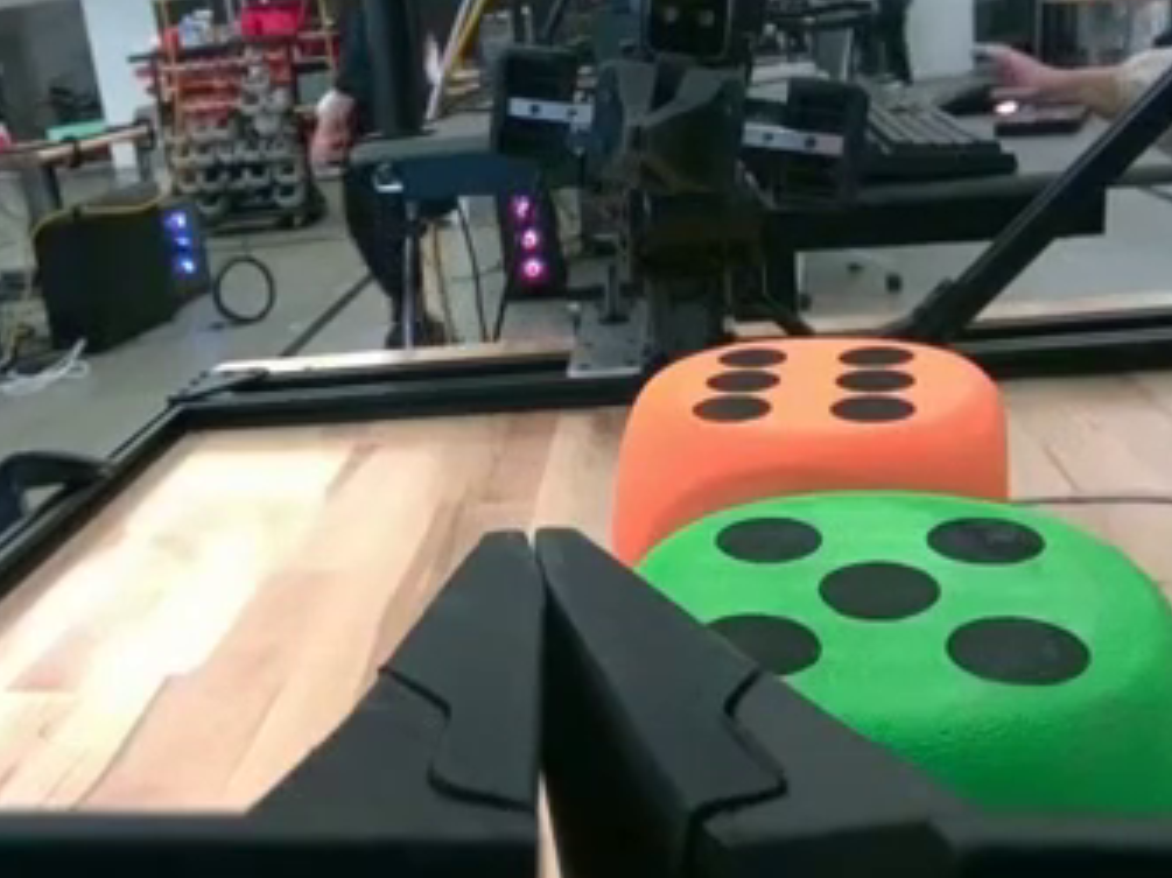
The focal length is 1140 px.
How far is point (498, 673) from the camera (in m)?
0.07
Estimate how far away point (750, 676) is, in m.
0.07
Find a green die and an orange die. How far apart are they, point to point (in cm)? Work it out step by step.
Green die: at (939, 610), depth ≈ 15.6 cm
Orange die: at (809, 414), depth ≈ 23.8 cm
Difference in the image plane ≈ 2.6 cm
Depth difference = 23.8 - 15.6 = 8.2 cm
Total distance = √(difference in the image plane² + depth difference²) = √(2.6² + 8.2²) = 8.6 cm
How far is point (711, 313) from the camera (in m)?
0.74
